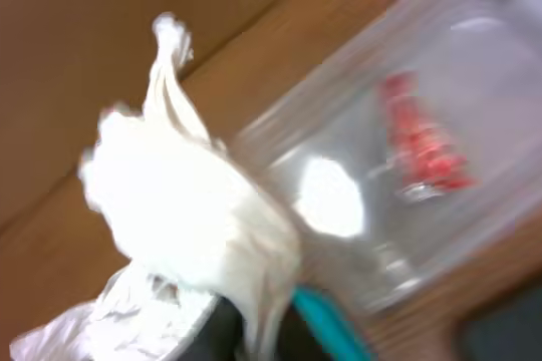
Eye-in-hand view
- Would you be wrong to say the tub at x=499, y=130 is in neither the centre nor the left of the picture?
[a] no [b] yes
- [a] no
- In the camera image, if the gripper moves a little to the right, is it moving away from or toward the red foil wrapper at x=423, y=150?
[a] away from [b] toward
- [b] toward
